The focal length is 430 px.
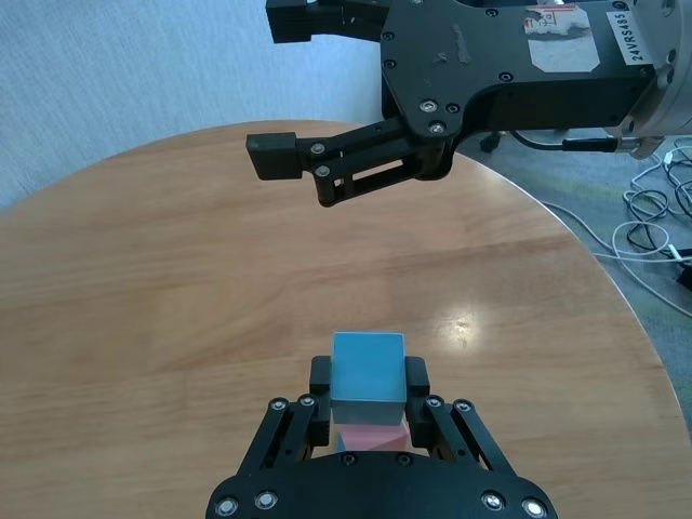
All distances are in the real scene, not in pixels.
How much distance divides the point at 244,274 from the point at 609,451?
27.2cm

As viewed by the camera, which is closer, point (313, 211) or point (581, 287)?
point (581, 287)

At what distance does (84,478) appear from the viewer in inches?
9.91

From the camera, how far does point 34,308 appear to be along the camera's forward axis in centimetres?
33.9

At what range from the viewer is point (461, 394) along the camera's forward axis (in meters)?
0.268

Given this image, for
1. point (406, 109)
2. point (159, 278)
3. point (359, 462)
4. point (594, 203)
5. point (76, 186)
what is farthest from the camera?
point (594, 203)

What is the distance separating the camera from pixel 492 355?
283 millimetres

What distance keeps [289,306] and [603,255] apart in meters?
1.299

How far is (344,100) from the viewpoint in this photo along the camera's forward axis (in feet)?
3.931

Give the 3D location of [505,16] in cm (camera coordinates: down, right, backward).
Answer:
(-9.7, 6.4, -16.4)

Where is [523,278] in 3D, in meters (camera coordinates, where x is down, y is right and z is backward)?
(0.011, 0.139, -0.321)

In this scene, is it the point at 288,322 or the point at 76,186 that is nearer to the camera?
the point at 288,322

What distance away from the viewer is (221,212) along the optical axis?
1.297 feet

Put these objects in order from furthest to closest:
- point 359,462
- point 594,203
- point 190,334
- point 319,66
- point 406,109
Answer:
point 594,203, point 319,66, point 190,334, point 406,109, point 359,462

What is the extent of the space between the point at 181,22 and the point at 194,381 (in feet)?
1.715

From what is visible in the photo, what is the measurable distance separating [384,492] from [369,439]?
88 millimetres

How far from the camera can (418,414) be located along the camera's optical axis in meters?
0.144

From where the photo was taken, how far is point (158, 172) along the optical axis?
0.443m

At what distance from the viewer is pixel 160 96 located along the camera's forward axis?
581 millimetres

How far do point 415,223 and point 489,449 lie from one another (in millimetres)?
262

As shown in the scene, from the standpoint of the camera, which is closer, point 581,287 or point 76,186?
point 581,287

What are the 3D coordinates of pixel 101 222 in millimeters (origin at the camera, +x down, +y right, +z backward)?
(-40, -228, -400)

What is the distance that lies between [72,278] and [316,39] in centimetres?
81.5
